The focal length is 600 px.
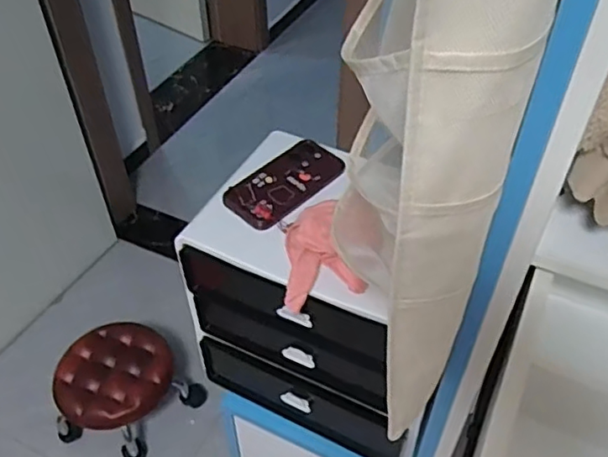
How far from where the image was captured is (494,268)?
1.513ft

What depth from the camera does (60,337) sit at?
1575 mm

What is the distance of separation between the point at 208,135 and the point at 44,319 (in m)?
1.14

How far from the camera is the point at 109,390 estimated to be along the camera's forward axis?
4.402 ft

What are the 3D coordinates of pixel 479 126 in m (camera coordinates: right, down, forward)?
(0.099, -0.058, 0.340)

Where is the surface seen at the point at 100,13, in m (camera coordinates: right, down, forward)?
(-0.581, -0.614, 1.705)

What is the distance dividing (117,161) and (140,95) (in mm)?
287

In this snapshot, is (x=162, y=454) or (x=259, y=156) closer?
(x=259, y=156)

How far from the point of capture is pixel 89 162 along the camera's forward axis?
5.461ft

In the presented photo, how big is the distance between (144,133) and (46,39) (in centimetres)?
68.7

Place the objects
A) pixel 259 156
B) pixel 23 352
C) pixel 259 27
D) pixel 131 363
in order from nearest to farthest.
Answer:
1. pixel 259 156
2. pixel 131 363
3. pixel 23 352
4. pixel 259 27

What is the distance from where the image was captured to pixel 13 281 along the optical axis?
60.95 inches

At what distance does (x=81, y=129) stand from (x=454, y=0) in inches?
58.83

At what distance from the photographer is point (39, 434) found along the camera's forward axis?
1.43m

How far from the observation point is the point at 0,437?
56.69 inches

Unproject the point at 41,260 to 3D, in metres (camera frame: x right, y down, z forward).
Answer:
(-0.705, 0.087, 1.606)

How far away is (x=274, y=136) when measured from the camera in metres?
0.84

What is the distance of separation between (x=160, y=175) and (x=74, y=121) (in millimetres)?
615

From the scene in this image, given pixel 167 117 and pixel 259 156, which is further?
pixel 167 117

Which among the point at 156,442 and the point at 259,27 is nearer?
the point at 156,442

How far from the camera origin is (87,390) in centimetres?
133.7

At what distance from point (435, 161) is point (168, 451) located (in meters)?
1.29

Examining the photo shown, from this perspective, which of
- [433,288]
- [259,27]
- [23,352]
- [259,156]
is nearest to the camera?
[433,288]
